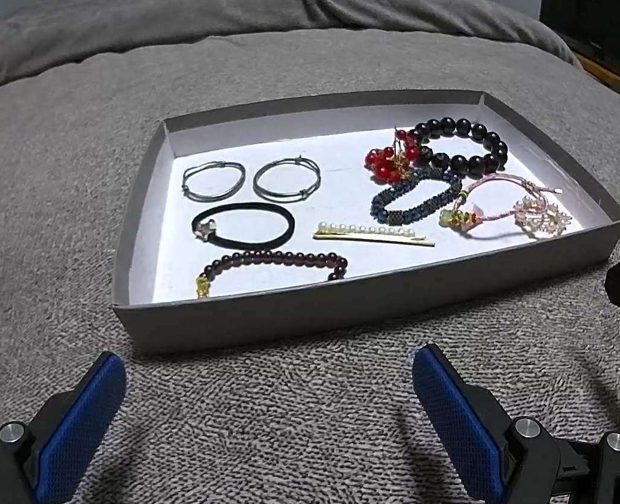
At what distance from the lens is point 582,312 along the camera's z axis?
0.162 m

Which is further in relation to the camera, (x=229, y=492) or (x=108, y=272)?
(x=108, y=272)

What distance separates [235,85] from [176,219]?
248 millimetres

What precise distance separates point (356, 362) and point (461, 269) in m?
0.059

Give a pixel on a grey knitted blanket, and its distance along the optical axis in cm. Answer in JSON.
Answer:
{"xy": [271, 455], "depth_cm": 11.8}

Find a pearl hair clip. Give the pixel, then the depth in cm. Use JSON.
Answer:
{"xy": [372, 235], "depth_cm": 20.6}

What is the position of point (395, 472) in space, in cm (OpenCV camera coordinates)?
(3.2, 7.7, 11.1)

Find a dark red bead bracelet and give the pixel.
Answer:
(277, 266)

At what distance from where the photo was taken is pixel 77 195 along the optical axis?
23.7 centimetres

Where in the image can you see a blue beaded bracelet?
(417, 201)

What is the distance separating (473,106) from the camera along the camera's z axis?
0.997ft

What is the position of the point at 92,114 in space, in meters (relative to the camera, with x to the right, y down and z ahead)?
(-0.250, -0.163, 0.355)

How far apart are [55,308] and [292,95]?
0.993ft

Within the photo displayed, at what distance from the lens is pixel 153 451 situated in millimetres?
115

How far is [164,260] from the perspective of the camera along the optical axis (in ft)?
0.633

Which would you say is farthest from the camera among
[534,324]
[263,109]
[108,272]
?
[263,109]

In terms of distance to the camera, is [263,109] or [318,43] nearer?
[263,109]

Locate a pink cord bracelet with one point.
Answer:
[492, 210]

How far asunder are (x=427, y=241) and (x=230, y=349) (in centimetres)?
12.2

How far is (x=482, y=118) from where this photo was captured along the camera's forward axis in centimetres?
30.7

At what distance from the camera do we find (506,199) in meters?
0.233

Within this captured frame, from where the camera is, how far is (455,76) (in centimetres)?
44.0

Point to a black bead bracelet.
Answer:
[465,144]
